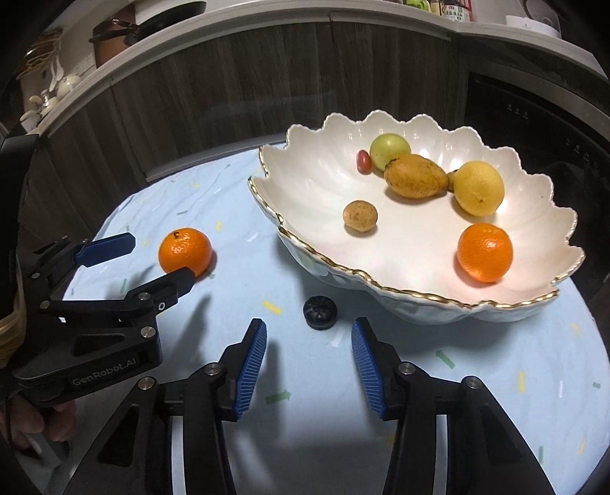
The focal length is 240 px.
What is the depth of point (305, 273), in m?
0.18
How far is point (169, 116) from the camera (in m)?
0.45
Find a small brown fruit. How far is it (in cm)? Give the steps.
Position in the image: (359, 216)
Edge pixels: (344, 208), (376, 224)
Apparent span = sqrt((376 - 344)^2 + (224 - 208)^2) = 36 px
Real span: about 2.8 cm
Depth = focal length * real span / apparent span = 240 * 2.8 / 36 = 18.7 cm
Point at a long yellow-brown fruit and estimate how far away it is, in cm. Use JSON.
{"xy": [415, 176], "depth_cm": 19.1}
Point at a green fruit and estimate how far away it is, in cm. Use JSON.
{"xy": [390, 149], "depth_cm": 22.2}
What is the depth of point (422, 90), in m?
0.48
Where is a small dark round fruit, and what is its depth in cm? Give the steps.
Position in the image: (319, 311)
Edge pixels: (317, 295), (324, 330)
Apparent span = sqrt((324 - 317)^2 + (330 - 295)^2) = 36 px
Real span: about 2.3 cm
Depth = focal length * real span / apparent span = 240 * 2.3 / 36 = 15.3 cm
